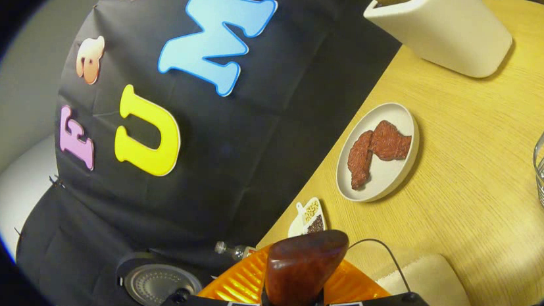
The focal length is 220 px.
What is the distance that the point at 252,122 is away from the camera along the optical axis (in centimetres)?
59.6

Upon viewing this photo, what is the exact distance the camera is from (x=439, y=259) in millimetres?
144

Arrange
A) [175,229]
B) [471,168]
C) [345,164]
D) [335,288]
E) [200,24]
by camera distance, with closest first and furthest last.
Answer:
[335,288] → [471,168] → [345,164] → [200,24] → [175,229]

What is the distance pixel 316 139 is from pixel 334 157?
0.083m

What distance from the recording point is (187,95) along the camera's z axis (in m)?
0.577

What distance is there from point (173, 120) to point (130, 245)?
784 millimetres

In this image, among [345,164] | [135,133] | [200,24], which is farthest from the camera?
[135,133]

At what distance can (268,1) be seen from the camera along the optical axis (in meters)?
0.449

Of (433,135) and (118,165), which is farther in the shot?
(118,165)

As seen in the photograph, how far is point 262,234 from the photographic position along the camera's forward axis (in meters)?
0.774

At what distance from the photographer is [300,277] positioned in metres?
0.070

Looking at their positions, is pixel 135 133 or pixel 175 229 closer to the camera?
pixel 135 133

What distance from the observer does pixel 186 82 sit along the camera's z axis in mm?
563

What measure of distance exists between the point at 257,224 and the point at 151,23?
91.6cm

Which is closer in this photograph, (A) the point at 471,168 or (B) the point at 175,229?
(A) the point at 471,168

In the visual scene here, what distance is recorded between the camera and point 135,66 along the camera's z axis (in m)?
0.548

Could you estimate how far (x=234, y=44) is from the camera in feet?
1.673

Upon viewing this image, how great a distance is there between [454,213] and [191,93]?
0.667m

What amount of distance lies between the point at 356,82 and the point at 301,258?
1.871 feet

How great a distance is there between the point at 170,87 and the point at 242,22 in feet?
0.994

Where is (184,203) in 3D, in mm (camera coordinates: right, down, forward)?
(-328, 206, 717)

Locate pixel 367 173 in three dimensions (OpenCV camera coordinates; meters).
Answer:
(0.171, 0.042, 0.351)

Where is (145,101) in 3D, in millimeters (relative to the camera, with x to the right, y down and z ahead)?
(-415, -190, 580)
